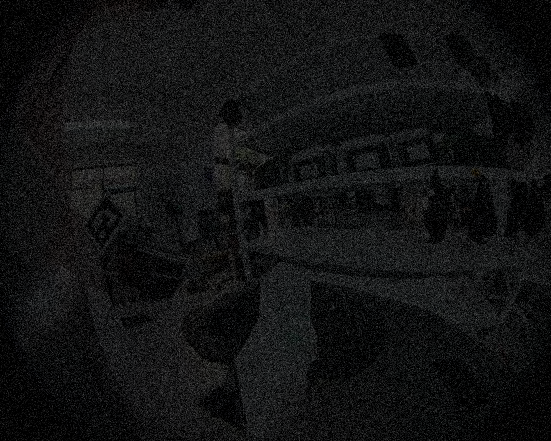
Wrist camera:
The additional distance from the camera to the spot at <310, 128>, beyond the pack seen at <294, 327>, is 0.57 meters.
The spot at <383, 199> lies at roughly 4.10 meters from the camera.
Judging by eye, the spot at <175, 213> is 1.26 meters from the camera.
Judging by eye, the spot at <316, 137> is 0.94 meters from the camera.
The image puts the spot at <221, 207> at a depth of 4.15 meters.
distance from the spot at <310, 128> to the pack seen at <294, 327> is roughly 1.07 meters
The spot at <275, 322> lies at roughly 0.26 meters from the camera.
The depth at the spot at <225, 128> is 4.24 meters.
